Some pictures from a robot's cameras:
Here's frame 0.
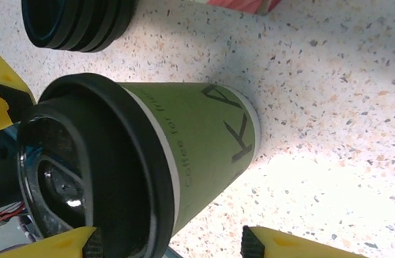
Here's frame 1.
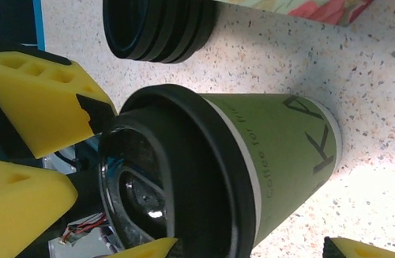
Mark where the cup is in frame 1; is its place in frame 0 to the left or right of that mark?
Left

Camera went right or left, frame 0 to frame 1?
Left

